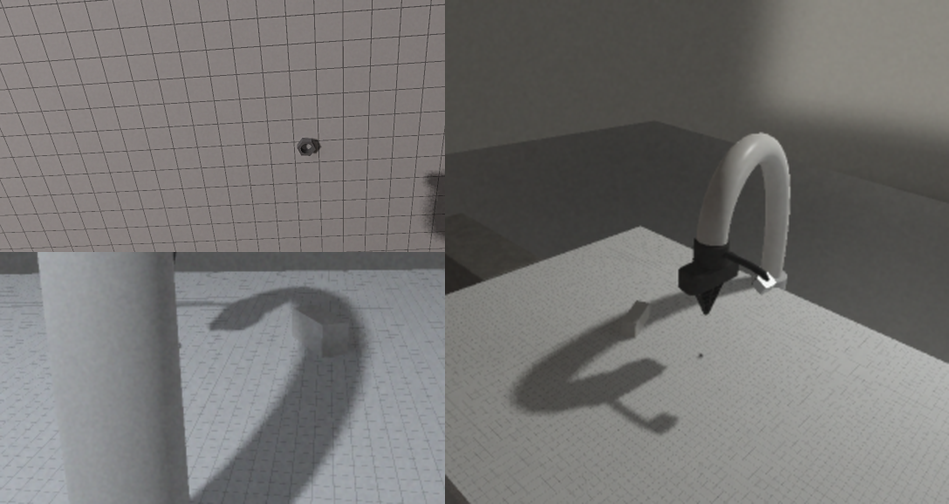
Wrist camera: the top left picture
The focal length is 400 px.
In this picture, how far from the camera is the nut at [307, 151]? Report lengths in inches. Close to 9.5 inches.
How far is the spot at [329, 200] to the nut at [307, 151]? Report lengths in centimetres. Roughly 4.1 centimetres.
